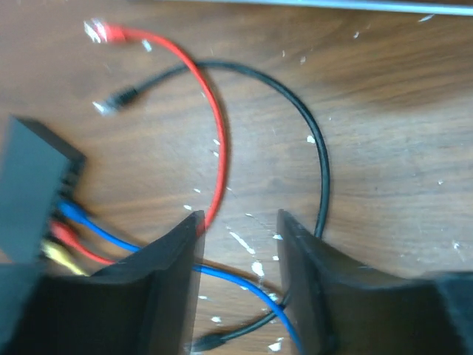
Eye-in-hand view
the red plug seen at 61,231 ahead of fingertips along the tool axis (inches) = 3.2
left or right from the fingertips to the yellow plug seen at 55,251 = left
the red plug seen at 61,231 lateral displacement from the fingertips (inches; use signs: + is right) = -7.9
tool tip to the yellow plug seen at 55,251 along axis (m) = 0.067
